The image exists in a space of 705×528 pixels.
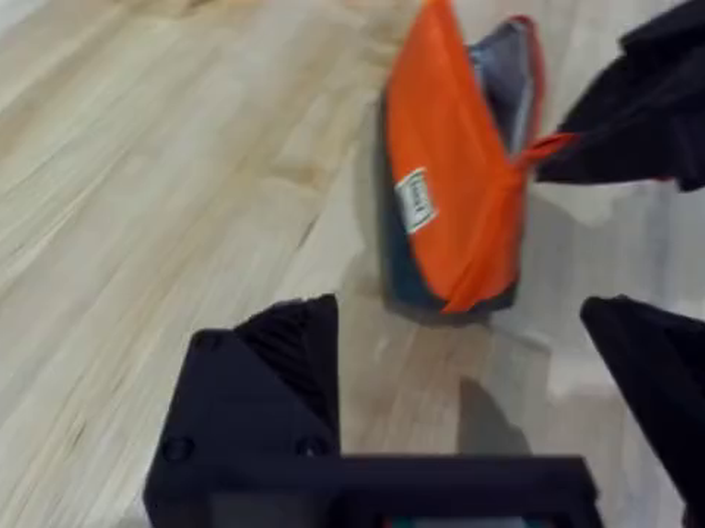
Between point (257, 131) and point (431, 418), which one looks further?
point (257, 131)

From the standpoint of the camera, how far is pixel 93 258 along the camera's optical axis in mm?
320

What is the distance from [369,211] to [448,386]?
131mm

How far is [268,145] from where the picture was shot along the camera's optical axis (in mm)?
390

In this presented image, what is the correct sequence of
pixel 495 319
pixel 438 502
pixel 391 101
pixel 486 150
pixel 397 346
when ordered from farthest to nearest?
pixel 391 101, pixel 495 319, pixel 397 346, pixel 486 150, pixel 438 502

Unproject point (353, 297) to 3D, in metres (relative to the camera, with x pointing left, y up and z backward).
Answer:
(0.000, -0.021, -0.338)

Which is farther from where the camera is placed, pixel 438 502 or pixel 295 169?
pixel 295 169

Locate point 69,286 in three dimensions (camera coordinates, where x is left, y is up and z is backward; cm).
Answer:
(16.5, -1.3, -30.8)

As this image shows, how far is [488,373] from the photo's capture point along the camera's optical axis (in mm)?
328

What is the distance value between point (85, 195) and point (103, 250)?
0.044m

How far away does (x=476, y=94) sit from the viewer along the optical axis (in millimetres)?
299

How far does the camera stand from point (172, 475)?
100 millimetres

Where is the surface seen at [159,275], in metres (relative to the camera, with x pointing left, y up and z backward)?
(0.117, -0.007, -0.322)

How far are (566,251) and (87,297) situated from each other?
1.049 ft

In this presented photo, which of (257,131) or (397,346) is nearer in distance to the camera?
(397,346)

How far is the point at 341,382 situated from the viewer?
308 millimetres

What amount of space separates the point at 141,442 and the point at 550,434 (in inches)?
9.00

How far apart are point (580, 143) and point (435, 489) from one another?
0.174 m

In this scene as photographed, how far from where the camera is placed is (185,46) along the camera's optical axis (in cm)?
42.8

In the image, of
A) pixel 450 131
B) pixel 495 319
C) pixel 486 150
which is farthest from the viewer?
pixel 495 319

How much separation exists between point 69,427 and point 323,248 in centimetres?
17.8

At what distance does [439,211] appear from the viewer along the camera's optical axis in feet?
0.999

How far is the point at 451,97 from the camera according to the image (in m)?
0.305
